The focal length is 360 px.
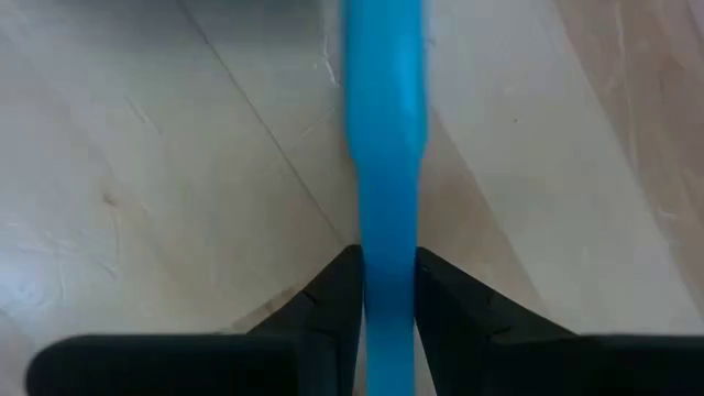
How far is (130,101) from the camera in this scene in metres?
0.111

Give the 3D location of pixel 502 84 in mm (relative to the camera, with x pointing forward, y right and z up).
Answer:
(114, 49, 37)

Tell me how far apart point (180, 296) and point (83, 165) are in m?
0.054

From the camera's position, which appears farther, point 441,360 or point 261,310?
point 261,310

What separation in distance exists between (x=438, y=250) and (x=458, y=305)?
0.056 metres

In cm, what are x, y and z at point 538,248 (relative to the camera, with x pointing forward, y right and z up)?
(12.5, 6.6, -1.7)

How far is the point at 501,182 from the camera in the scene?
4.74 inches

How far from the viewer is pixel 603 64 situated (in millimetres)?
112

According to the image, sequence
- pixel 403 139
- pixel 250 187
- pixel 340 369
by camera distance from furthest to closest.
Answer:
pixel 250 187
pixel 403 139
pixel 340 369

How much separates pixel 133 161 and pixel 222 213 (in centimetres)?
3.3

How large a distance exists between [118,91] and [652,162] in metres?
0.176

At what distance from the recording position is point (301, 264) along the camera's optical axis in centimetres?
12.2

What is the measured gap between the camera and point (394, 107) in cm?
8.6

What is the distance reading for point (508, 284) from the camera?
128 mm

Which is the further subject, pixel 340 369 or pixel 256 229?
pixel 256 229

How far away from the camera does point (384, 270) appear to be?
3.70 inches

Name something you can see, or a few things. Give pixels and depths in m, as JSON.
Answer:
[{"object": "blue brush", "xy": [385, 165], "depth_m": 0.089}]

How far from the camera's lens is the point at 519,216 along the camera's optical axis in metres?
0.123
